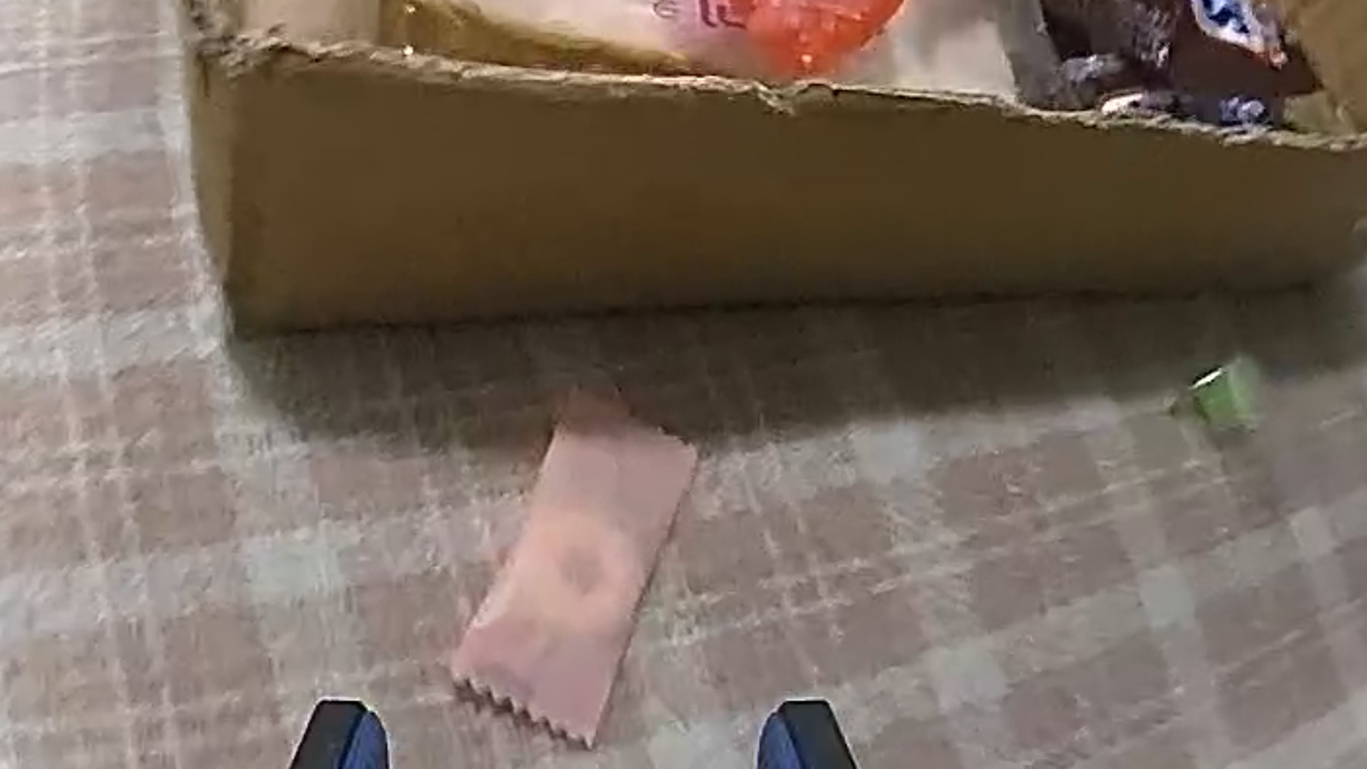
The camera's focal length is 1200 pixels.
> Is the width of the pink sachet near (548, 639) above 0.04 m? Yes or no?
no
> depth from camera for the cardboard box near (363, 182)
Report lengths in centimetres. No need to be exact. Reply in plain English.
Seen from the camera, the cardboard box near (363, 182) lies at a depth of 14 cm.
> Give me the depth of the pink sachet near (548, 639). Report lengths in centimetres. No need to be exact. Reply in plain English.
The pink sachet near (548, 639) lies at roughly 16 cm from the camera.
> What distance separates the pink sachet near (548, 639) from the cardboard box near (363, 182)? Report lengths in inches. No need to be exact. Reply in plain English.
The direct distance between the pink sachet near (548, 639) and the cardboard box near (363, 182) works out to 3 in.
